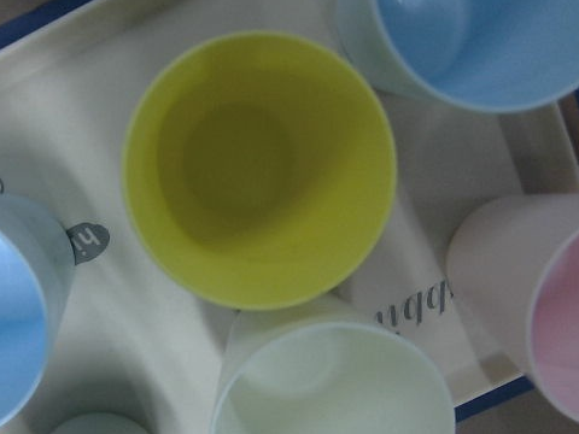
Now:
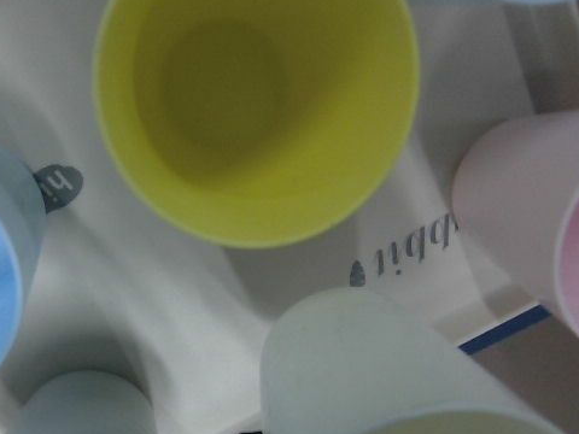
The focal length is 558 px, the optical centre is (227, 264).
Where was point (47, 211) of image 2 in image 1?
[76, 263]
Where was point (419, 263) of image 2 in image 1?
[417, 326]
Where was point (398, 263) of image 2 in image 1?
[397, 325]
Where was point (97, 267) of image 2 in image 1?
[117, 316]
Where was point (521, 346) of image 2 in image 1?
[518, 411]
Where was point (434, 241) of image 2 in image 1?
[431, 306]
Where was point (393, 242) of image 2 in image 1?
[392, 306]
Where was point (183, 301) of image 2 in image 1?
[195, 352]
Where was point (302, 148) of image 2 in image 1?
[304, 219]
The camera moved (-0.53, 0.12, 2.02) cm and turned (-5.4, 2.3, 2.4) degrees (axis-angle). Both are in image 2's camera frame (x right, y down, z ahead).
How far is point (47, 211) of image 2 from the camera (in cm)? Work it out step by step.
Same point in image 1: (76, 263)
Lens distortion: small
Corrected for the turn = (76, 263) rotated by (5.4, -2.3, -2.4) degrees = (50, 217)
Disparity in y = 217 − 211 = 6 px, too small to triangulate
Estimated depth ≈ 21.2 cm
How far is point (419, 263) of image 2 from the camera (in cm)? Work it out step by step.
Same point in image 1: (417, 326)
Lens distortion: small
Corrected for the turn = (417, 326) rotated by (5.4, -2.3, -2.4) degrees = (393, 265)
Disparity in x = 393 − 419 = -26 px
Pixels from centre = 393 − 227 = 166 px
Depth = (focal length × move right − pixels from centre × move ahead) / disparity = (558 × (-0.53) − 166 × 2.02) / (-26) = (-295.74 − 335.32) / (-26) = -631.06 / (-26) = 24.3 cm
